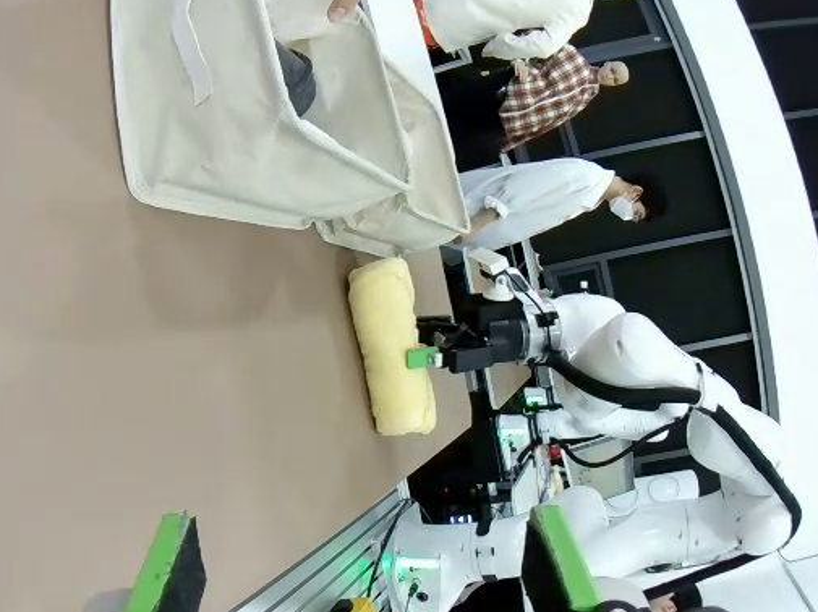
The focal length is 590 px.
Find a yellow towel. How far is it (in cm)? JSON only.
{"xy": [379, 287], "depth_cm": 68.4}
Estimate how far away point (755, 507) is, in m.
0.684
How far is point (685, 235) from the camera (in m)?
3.678
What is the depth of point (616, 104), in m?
3.819
